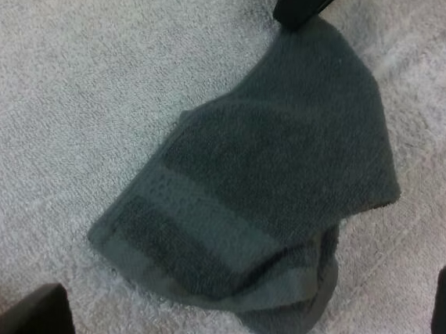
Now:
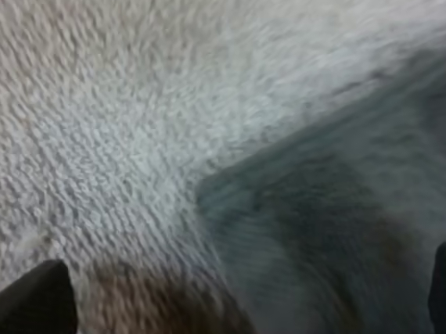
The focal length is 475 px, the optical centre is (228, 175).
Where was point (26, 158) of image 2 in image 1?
[33, 174]
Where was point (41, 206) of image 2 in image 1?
[41, 190]
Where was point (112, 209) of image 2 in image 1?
[70, 188]
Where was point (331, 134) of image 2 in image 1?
[165, 145]
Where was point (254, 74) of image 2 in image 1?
[126, 128]
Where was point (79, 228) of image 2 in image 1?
[57, 197]
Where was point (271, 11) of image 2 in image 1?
[130, 102]
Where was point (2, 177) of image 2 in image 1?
[25, 182]
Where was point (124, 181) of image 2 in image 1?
[73, 177]
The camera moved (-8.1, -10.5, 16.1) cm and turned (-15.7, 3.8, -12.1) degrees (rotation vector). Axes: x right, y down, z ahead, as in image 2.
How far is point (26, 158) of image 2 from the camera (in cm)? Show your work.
Match in image 1: (33, 174)
Lens distortion: small
Corrected for the turn = (33, 174) rotated by (15.7, -3.8, 12.1) degrees = (3, -10)
Disparity in y = -10 - 158 = -168 px
Pixels from centre = -10 - 175 = -185 px
Depth = (focal length * move down - pixels from centre * move ahead) / disparity = (475 * (-10.5) - (-185) * 16.1) / (-168) = (-4987.5 - (-2978.5)) / (-168) = -2009 / (-168) = 12.0 cm
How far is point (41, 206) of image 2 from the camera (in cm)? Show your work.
Match in image 1: (41, 190)
Lens distortion: small
Corrected for the turn = (41, 190) rotated by (15.7, -3.8, 12.1) degrees = (10, 10)
Disparity in y = 10 - 206 = -196 px
Pixels from centre = 10 - 175 = -165 px
Depth = (focal length * move down - pixels from centre * move ahead) / disparity = (475 * (-10.5) - (-165) * 16.1) / (-196) = (-4987.5 - (-2656.5)) / (-196) = -2331 / (-196) = 11.9 cm
